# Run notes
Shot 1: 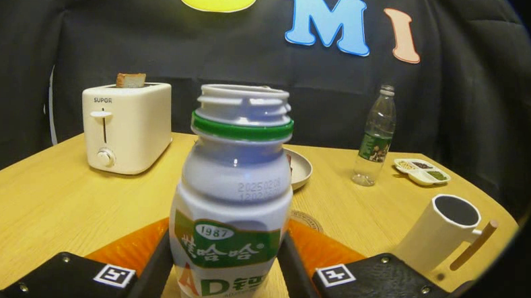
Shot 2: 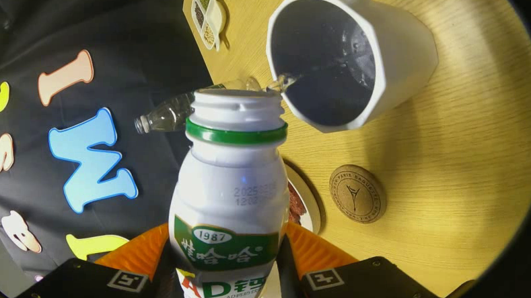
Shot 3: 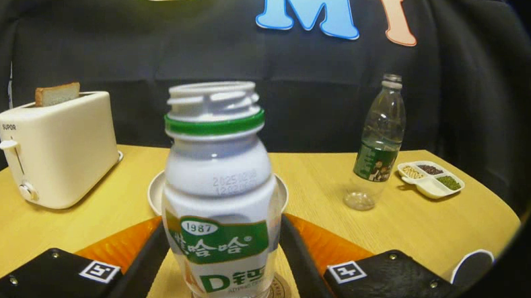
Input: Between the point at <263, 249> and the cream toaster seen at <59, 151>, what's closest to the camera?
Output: The point at <263, 249> is nearer.
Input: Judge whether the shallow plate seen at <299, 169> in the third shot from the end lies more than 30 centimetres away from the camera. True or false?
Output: true
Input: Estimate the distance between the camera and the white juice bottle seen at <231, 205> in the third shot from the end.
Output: Depth: 8.4 centimetres.
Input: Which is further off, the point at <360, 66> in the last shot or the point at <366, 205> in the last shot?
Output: The point at <360, 66> in the last shot, by depth.
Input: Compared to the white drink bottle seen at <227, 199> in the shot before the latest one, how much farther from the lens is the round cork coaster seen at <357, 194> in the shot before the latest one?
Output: The gap is 17.7 centimetres.
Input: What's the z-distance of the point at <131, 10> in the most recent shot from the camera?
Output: Maybe 38.6 centimetres.
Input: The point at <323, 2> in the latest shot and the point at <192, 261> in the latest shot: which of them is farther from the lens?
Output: The point at <323, 2> in the latest shot lies farther out.
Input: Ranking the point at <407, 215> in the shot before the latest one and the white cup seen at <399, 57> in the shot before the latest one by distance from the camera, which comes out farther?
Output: The point at <407, 215> in the shot before the latest one, by depth.
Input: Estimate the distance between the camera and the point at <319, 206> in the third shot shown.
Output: Roughly 30.9 centimetres from the viewpoint.
